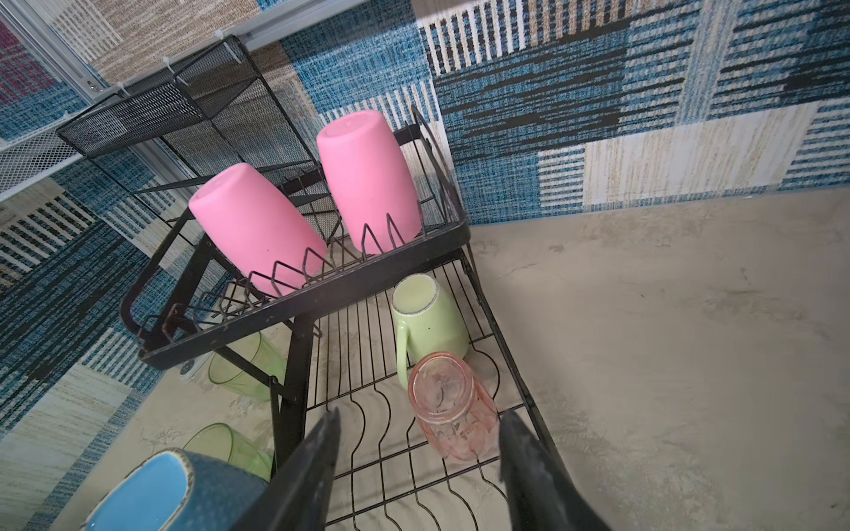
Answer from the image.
Query: Measure how far the dish rack at pixel 343,344 is from the gripper's fingertips. I need it in metres. Tell me briefly.
Result: roughly 0.418 m
Query: left shift needed to align gripper with the blue mug at pixel 184,491? Return a boolean.
Result: True
Query: Which one, up or down in the camera frame, makes the tool point straight at the blue mug at pixel 184,491? Tell me briefly.
Result: Down, as the camera sees it.
